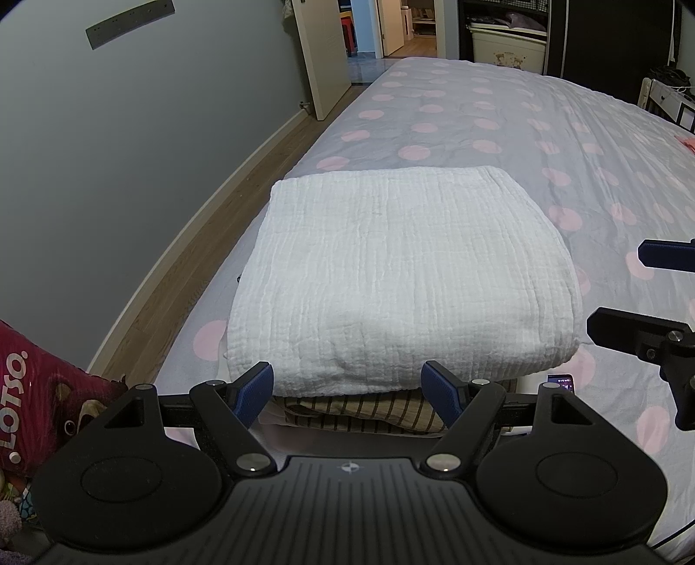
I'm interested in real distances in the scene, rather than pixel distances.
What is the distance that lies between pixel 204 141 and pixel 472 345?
1542mm

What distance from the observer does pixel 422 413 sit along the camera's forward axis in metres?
0.231

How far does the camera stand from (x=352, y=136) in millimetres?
769

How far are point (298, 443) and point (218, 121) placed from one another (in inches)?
60.56

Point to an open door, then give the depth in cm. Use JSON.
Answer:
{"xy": [322, 52], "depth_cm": 177.3}

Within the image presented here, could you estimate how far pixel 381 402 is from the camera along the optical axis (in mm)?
231

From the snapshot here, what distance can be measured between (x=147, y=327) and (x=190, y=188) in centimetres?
65.4

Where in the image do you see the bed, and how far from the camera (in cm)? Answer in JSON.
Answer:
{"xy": [500, 131], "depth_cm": 72.5}

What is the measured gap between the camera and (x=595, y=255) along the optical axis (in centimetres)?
42.6

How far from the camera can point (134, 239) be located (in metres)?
1.102

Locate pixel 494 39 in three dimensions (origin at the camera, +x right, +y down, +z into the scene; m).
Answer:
(1.110, -1.872, 1.725)

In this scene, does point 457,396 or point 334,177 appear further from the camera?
point 334,177

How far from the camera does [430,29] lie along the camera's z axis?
3598mm

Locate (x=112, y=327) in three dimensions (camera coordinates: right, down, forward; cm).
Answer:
(-98.3, 17.4, 106.6)

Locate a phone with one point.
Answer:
(563,381)

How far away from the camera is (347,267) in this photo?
8.99 inches

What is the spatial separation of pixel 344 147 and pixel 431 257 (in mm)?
607

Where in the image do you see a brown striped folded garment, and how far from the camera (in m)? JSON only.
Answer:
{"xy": [348, 411], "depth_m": 0.230}

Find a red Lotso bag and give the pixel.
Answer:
(31, 391)

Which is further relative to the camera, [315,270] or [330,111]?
[330,111]

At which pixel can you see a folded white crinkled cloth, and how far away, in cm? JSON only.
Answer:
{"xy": [404, 278], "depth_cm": 21.2}

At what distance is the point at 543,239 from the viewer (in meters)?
0.203

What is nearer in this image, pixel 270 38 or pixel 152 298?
pixel 152 298
